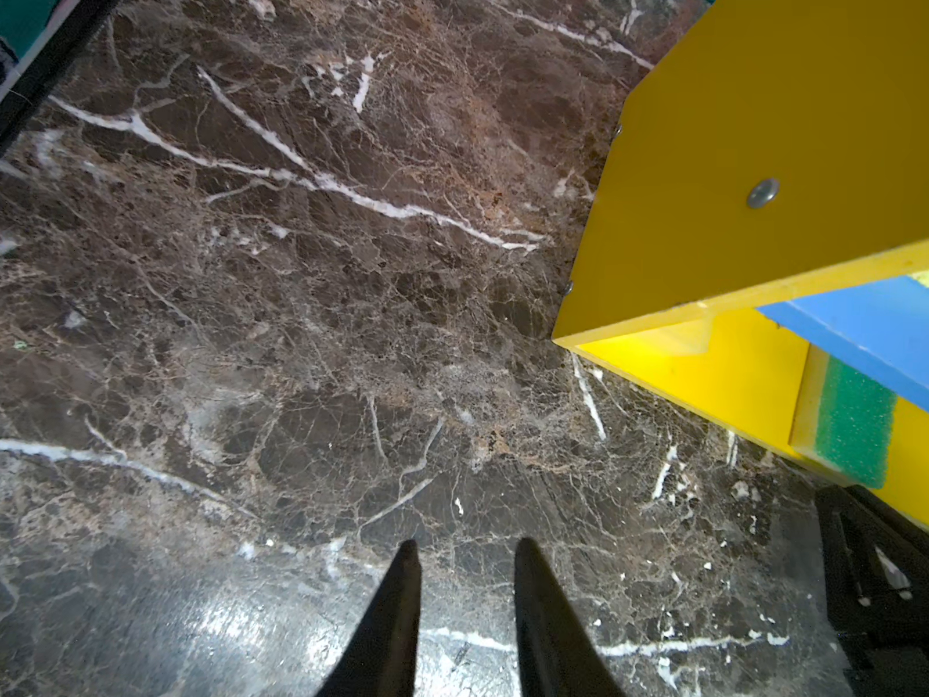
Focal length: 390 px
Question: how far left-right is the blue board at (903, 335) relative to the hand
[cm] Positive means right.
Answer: +16.7

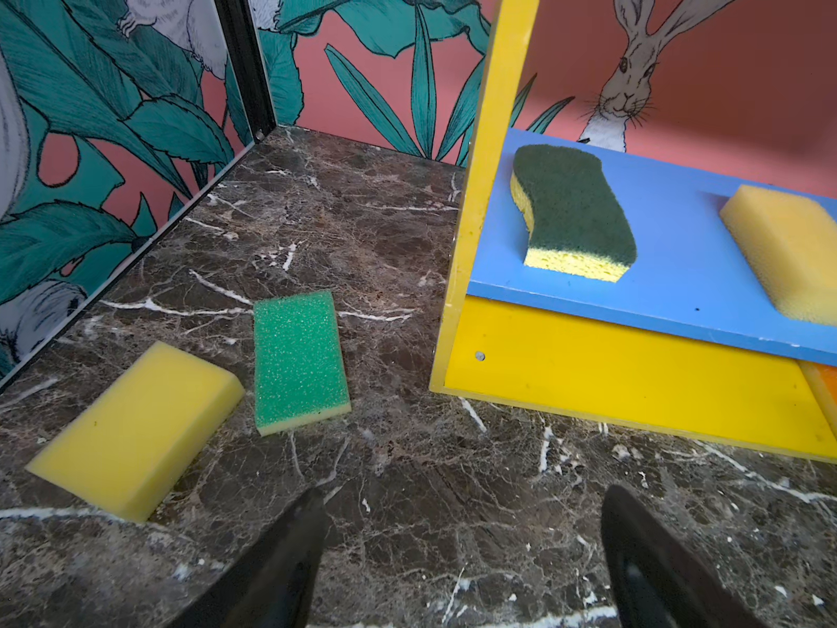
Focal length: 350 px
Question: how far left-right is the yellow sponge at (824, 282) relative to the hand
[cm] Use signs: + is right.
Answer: +23.0

